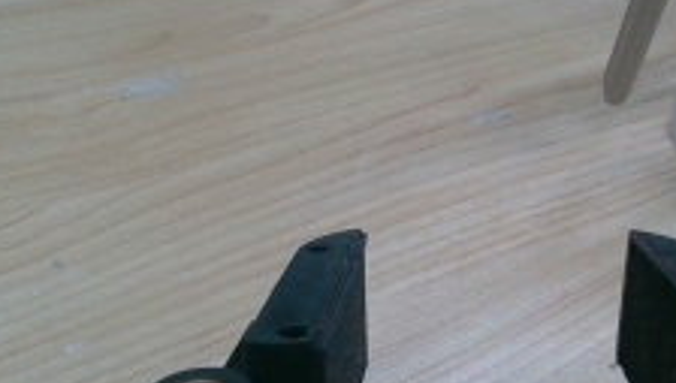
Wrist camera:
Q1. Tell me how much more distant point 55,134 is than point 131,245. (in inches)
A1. 1.7

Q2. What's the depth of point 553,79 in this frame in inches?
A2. 10.4

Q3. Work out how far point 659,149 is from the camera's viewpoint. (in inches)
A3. 8.9

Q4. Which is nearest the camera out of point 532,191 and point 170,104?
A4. point 532,191

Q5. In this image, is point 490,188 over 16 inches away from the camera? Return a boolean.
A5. False

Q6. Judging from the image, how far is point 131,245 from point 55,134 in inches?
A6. 2.6

